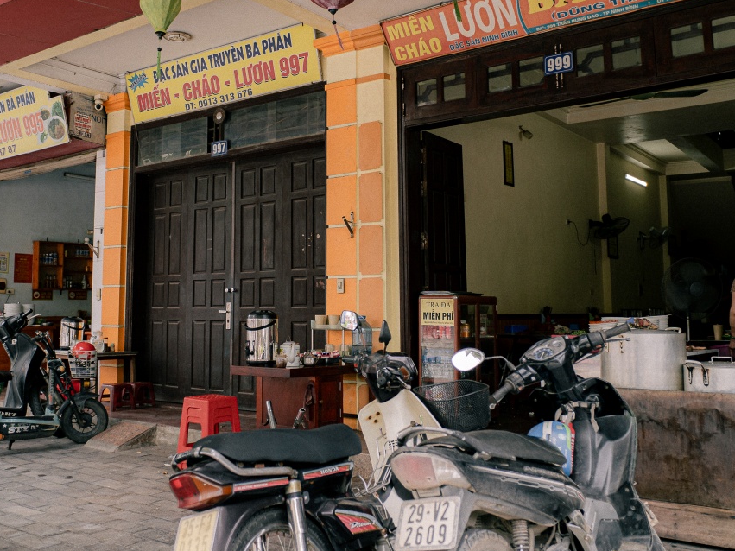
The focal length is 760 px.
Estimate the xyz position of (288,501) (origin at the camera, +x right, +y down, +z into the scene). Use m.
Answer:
(-0.28, 0.78, 2.68)

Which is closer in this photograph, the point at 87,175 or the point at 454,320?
the point at 454,320

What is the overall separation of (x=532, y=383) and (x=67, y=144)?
7.38 m

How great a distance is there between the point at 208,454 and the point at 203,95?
6.01m

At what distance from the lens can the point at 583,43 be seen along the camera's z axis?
5.72 meters

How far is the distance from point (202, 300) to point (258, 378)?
2450 millimetres

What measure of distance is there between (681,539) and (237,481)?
286cm

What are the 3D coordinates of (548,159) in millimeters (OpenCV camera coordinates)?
(2585, -1680, 10948)

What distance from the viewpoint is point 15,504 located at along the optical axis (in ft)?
16.9

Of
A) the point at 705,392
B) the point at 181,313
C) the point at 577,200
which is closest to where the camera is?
the point at 705,392

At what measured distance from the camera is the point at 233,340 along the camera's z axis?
798cm

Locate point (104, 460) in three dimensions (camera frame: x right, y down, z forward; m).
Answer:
(-2.31, 1.61, 6.69)

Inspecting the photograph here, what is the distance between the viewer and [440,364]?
255 inches

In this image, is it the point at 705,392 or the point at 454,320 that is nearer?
the point at 705,392

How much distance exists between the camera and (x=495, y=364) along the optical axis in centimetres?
762

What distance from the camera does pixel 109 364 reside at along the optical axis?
8.77 metres

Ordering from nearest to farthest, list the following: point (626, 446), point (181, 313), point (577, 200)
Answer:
point (626, 446)
point (181, 313)
point (577, 200)

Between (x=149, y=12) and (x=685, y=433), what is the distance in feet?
13.9

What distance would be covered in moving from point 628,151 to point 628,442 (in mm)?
11304

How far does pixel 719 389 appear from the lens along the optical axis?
173 inches

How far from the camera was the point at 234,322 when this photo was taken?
7991 millimetres

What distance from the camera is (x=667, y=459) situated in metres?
4.42

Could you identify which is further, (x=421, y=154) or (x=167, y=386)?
(x=167, y=386)
